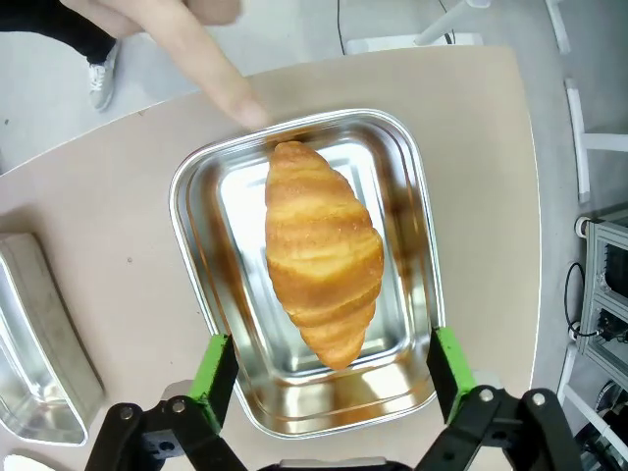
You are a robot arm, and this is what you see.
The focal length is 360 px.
1. Give a pixel on the bread, and its distance along the optical axis in centimeters. If it isn't there, say "absent".
(322, 264), 18.1 centimetres
2. Which has the larger depth value, the point at (235, 90) or the point at (368, 363)?
The point at (368, 363)
